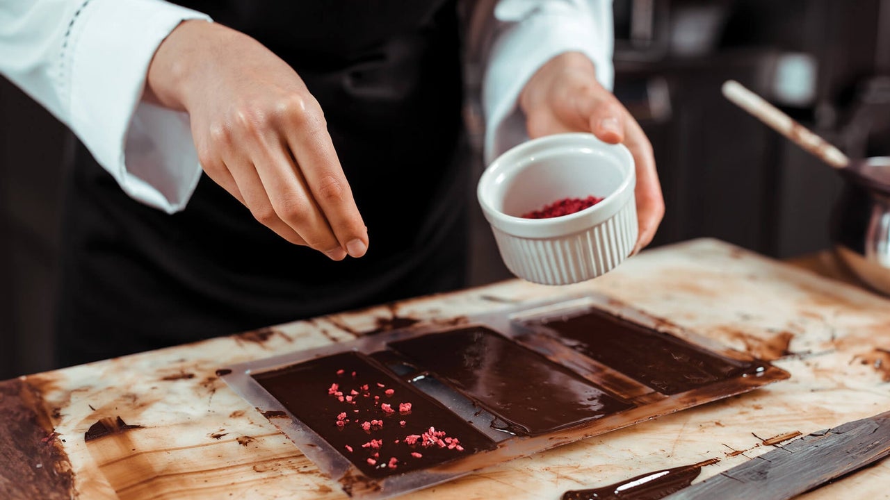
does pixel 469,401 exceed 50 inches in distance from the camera No
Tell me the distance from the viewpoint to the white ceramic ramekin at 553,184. Approx. 29.6 inches
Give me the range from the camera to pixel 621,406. Approx. 25.6 inches
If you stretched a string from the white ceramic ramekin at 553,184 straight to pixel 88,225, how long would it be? Approx. 12.8 inches
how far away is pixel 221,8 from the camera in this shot Approx. 31.8 inches
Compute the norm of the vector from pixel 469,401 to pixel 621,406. Approx. 3.2 inches
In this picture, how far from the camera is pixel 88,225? Approx. 33.4 inches
